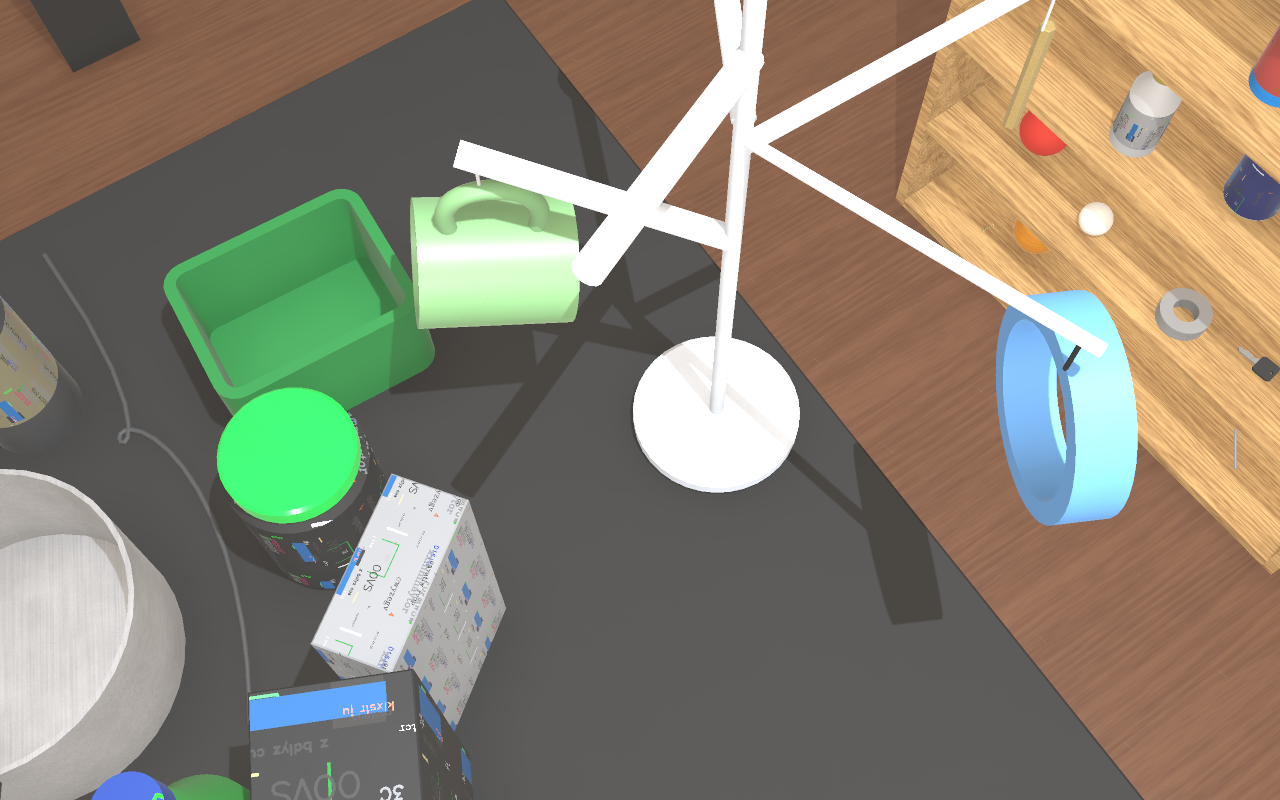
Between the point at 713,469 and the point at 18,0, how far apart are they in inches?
73.46

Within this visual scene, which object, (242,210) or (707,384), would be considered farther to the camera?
(242,210)

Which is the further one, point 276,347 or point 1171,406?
point 1171,406

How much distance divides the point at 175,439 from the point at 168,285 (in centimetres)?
10.1

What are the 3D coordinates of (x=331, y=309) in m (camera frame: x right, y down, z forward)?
(-0.201, -0.059, 0.896)

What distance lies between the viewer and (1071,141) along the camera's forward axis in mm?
1615

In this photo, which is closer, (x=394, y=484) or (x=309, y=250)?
(x=394, y=484)

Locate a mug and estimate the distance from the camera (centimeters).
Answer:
[493, 257], 69.8 centimeters

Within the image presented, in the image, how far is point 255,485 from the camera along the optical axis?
2.345 feet

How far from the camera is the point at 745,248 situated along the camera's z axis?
200.5 centimetres

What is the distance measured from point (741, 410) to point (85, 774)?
42.6 cm

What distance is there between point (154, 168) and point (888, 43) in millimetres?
1470

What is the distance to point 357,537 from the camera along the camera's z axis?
2.511 feet

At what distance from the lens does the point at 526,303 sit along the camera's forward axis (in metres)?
0.712

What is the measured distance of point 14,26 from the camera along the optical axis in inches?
86.38

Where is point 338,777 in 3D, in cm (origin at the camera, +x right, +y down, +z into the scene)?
(-12.6, 15.8, 57.6)

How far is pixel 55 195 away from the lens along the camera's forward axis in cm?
205.7

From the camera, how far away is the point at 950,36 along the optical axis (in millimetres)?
596
